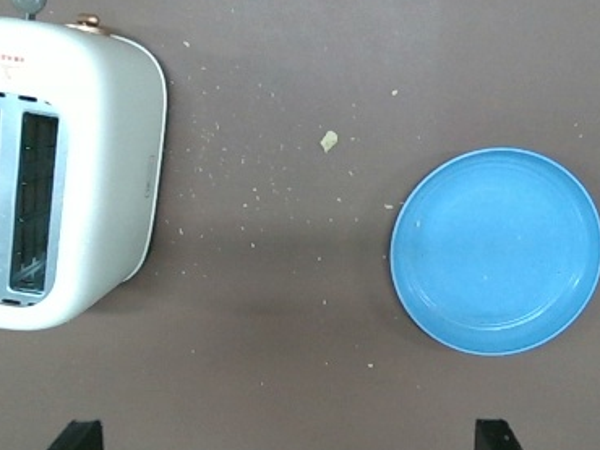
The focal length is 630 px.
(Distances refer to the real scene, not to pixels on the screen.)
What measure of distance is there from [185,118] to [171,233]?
111mm

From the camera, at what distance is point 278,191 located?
23.55 inches

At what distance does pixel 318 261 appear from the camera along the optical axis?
0.610 meters

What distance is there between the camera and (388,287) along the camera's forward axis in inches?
24.05

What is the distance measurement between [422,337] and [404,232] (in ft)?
0.367

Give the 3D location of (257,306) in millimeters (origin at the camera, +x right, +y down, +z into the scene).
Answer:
(-41, 79, 622)

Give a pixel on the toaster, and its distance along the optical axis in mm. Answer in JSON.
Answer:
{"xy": [33, 177], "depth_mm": 474}

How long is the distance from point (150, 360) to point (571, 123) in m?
0.468

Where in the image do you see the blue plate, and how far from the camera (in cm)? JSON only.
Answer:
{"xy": [497, 251], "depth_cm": 59.3}

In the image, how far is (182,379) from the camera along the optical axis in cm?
64.1

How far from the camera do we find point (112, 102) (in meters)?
0.448

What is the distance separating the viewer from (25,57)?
42.4 cm

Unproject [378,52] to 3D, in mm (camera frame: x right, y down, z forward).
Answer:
(73, -159, 568)

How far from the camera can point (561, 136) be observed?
0.574 metres

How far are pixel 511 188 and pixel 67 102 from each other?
1.275ft

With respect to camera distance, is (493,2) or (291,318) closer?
(493,2)

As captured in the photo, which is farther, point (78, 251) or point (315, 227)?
point (315, 227)

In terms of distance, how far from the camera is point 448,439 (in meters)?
0.638

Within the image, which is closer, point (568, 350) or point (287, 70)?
point (287, 70)
